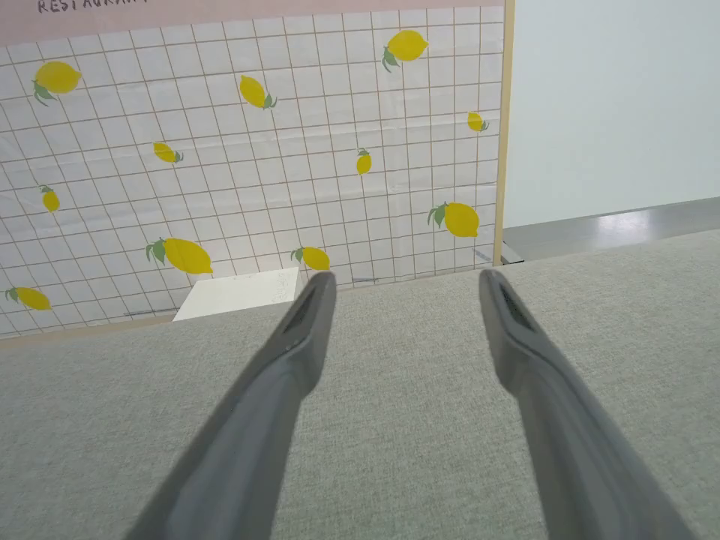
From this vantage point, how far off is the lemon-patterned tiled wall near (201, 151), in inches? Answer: 27.5 in
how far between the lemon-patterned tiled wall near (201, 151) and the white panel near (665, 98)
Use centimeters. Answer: 117.5 cm
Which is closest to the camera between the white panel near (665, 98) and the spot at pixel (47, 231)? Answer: the spot at pixel (47, 231)
